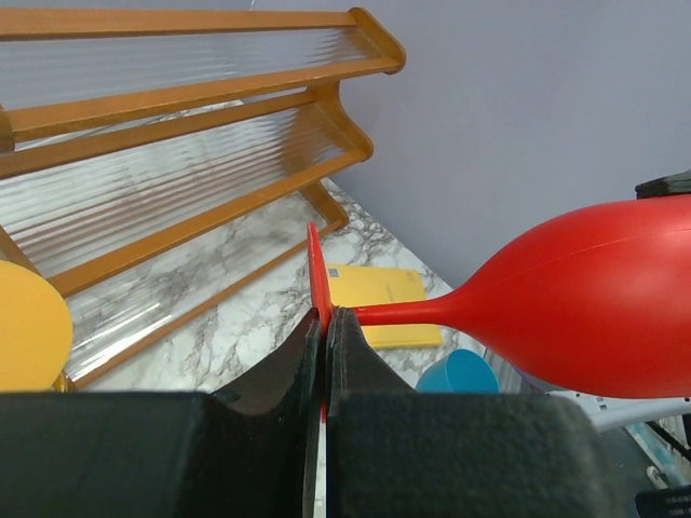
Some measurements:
Need depth of the point at (515, 157) from the camera. Measure in cm. Digits only.
Answer:
70.8
Ranking the point at (674, 316) and the point at (156, 48) by distance from the camera, which comes out farther?
Answer:
point at (156, 48)
Along the viewing direction, how far away is the point at (183, 251) (cm)? Digits only.
Answer:
58.8
what's the real distance the point at (183, 251) to the point at (511, 43)
Measure in cm. Digits only.
Answer:
56.6
For this image, determine the depth of the point at (626, 67). Measure in cm. Digits only.
Answer:
56.9
Quick sanity check: the point at (511, 43) more than 40 cm out from the camera? Write 1 for yes and 0 for no.
Answer:
1
Depth estimate for the point at (594, 33), please. Measure in cm. Digits only.
Answer:
56.8
